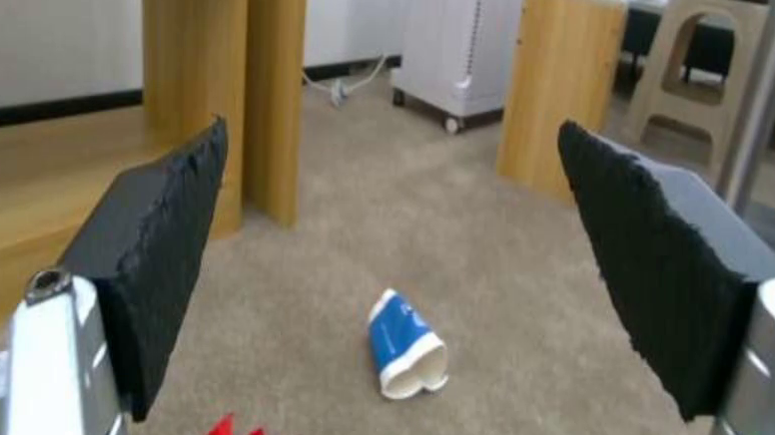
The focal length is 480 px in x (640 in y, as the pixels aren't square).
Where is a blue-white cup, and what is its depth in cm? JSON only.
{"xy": [404, 345], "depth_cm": 64.0}
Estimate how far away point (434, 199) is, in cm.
112.7
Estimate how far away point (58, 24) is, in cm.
114.2
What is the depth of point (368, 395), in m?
0.642
